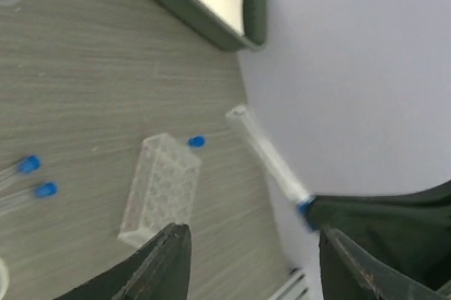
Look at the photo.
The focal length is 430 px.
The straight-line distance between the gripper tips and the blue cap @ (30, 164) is 321 mm.
